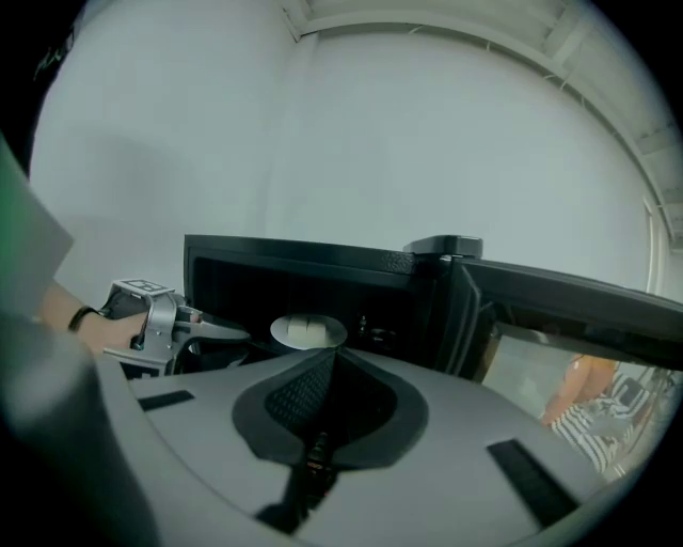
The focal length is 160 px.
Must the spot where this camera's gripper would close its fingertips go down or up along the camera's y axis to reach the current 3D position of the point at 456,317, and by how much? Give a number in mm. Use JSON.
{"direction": "up", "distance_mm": 27}

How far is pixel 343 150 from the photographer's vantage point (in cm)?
58.3

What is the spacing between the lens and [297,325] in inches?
11.31

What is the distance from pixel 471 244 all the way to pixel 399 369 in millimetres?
91

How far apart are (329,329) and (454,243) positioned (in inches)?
10.02

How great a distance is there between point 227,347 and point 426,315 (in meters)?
0.27

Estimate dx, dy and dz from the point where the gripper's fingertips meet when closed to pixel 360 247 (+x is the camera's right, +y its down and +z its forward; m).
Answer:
(0.026, -0.076, 0.046)

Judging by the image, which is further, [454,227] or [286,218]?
[286,218]

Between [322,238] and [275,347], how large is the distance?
0.46 meters

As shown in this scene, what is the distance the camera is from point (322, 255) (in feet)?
0.53

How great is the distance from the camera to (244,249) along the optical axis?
179 mm

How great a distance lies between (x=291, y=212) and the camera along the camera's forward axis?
643mm

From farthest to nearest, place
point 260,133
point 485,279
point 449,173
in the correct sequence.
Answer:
point 260,133 → point 449,173 → point 485,279

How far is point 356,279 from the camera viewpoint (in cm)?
15.6

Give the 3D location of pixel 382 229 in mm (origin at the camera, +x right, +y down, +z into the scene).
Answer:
(156, -157, 578)

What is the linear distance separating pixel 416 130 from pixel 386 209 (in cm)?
39.3

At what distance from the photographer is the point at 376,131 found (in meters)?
0.55

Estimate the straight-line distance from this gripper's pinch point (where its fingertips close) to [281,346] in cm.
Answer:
18.4

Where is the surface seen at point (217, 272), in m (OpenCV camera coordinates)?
(-0.212, 0.003, 0.238)

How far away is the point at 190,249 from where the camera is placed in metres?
0.20

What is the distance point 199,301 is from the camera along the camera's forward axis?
21.2cm

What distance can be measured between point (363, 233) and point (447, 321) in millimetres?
540

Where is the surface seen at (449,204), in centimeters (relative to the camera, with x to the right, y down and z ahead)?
(41.3, -25.3, 51.7)

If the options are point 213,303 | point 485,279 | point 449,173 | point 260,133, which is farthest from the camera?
point 260,133

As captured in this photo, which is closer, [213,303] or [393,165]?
[213,303]

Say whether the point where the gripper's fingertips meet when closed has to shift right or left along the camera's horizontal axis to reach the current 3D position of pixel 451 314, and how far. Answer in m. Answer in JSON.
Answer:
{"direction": "right", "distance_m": 0.071}

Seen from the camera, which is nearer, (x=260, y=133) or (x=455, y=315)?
(x=455, y=315)
